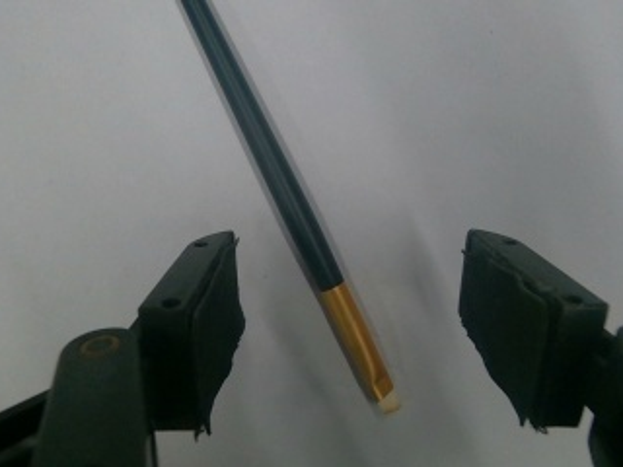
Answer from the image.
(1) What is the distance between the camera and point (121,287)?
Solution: 12.5 centimeters
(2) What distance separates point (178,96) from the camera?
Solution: 11.9 centimeters
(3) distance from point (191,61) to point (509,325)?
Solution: 10.3 centimeters
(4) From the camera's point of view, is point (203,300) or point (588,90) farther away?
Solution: point (588,90)
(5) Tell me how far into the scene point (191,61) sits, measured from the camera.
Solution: 11.7 centimeters
